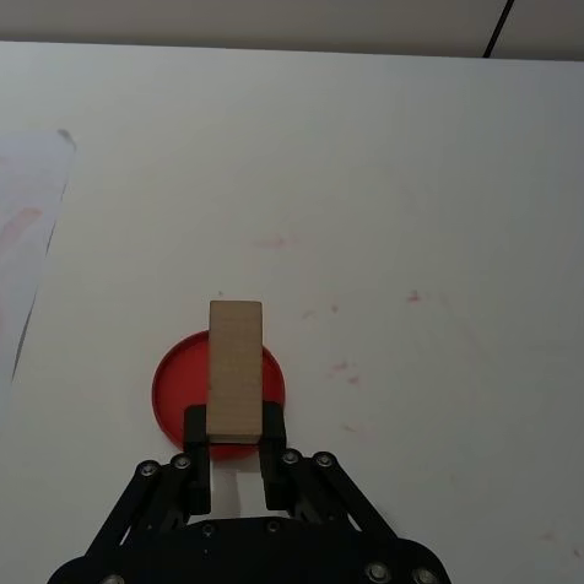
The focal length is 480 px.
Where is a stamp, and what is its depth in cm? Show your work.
Position in the image: (233, 369)
Edge pixels: (234, 301), (234, 443)
Size in the image = 443 − 301 = 142 px
Real size ≈ 4.8 cm
Distance = focal length × real size / size in the image = 480 × 4.8 / 142 = 16.2 cm
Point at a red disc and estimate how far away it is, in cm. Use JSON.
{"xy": [169, 395], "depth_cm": 23.1}
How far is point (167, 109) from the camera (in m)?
0.33
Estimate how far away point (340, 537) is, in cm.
10.6
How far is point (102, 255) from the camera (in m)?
0.28
